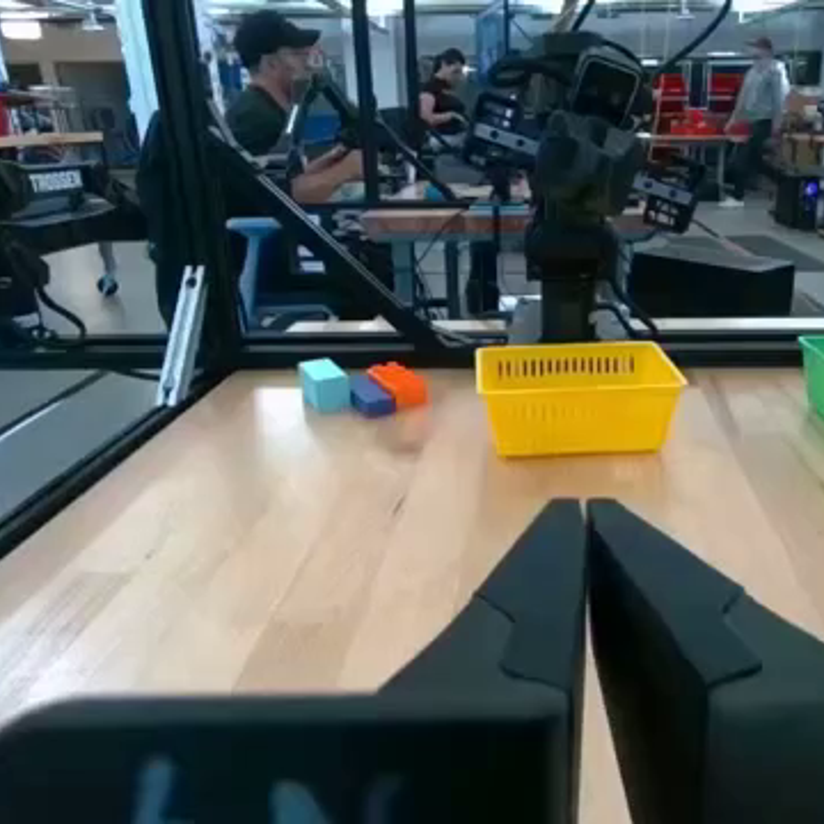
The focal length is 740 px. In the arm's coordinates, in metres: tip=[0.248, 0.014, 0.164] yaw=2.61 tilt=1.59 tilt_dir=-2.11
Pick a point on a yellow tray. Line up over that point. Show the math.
Yellow tray: at (577, 397)
Spot straight below the gripper: below the image
Offset right in the image: about 0.027 m
Offset up in the image: about 0.407 m
Image right, in the arm's axes = (cos(yaw), sin(yaw)) = (cos(2.61), sin(2.61)) = (-0.862, 0.507)
Image up, in the arm's axes = (-sin(yaw), cos(yaw)) = (-0.507, -0.862)
Move = offset right * image right + offset up * image up = 0.027 * (-0.862, 0.507) + 0.407 * (-0.507, -0.862) = (-0.230, -0.337) m
Target = tip + move = (0.248, 0.014) + (-0.230, -0.337) = (0.018, -0.323) m
Distance to move = sqrt((-0.230)^2 + (-0.337)^2) = 0.408 m
Lined up before the move (within 0.02 m)? 0.408 >= 0.02, so no
